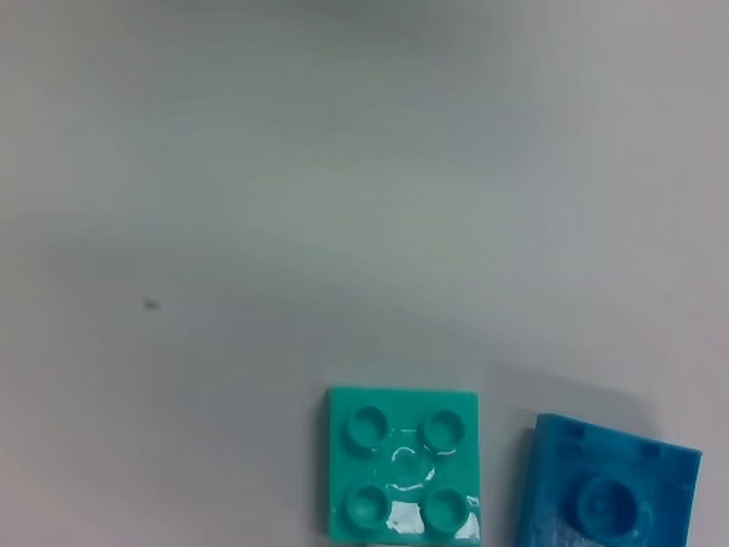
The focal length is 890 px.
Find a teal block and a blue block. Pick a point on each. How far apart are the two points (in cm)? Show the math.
Teal block: pixel (402, 465), depth ~ 18.4 cm
Blue block: pixel (605, 505), depth ~ 18.4 cm
Gap in the image plane ~ 4.2 cm
Depth gap = 18.4 - 18.4 = 0.0 cm
Distance = sqrt(gap in the image plane**2 + depth gap**2) = sqrt(4.2**2 + 0.0**2) = 4.2 cm
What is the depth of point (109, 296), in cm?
20.3
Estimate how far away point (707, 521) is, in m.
0.191
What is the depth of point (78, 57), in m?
0.217
